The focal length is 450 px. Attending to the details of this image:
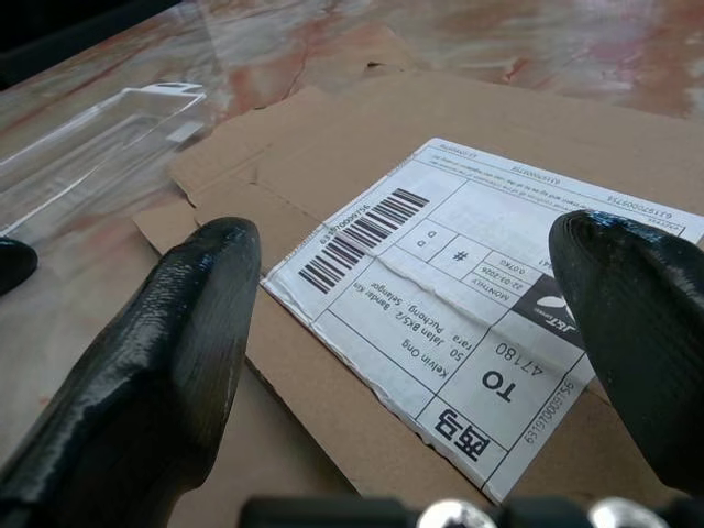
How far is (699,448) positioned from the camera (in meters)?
0.061

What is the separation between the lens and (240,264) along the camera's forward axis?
86mm

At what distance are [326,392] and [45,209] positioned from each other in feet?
0.653

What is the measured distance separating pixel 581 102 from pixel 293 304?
0.148 m

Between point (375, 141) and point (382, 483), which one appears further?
point (375, 141)

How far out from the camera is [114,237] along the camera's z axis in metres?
0.191

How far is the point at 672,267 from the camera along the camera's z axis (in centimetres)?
6.5

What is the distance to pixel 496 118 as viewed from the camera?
18.6 cm

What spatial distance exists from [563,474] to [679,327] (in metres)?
0.040

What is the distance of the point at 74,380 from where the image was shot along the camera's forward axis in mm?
56

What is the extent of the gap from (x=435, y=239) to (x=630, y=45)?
0.201m

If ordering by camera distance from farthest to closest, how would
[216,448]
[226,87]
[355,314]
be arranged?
[226,87] → [355,314] → [216,448]

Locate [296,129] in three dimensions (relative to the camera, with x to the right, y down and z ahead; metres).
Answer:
(-0.027, -0.065, 0.222)

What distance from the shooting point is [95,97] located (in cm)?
38.7

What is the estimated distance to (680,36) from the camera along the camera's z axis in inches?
9.53

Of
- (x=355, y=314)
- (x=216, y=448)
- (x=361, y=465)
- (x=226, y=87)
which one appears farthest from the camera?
(x=226, y=87)

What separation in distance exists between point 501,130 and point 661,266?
12.5 centimetres

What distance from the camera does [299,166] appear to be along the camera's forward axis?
18.8 cm

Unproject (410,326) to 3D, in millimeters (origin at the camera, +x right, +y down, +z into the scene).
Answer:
(16, 18, 118)

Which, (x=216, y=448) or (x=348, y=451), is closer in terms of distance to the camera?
(x=216, y=448)

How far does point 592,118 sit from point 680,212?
0.211 feet

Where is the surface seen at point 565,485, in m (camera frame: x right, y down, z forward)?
(0.041, 0.043, 0.084)

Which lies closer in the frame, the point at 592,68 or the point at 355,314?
the point at 355,314
